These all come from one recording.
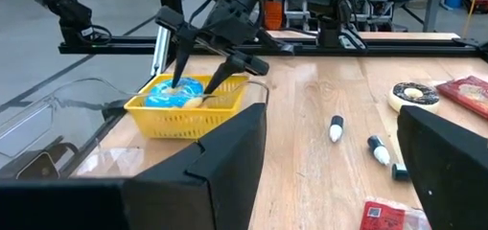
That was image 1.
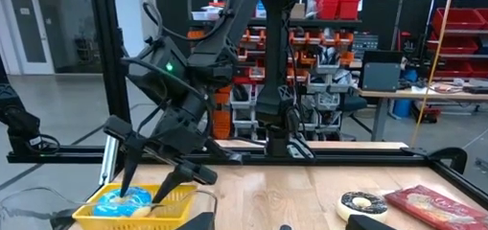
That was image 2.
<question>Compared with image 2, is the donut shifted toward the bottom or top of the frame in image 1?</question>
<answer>top</answer>
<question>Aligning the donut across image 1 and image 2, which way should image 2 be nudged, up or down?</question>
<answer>up</answer>
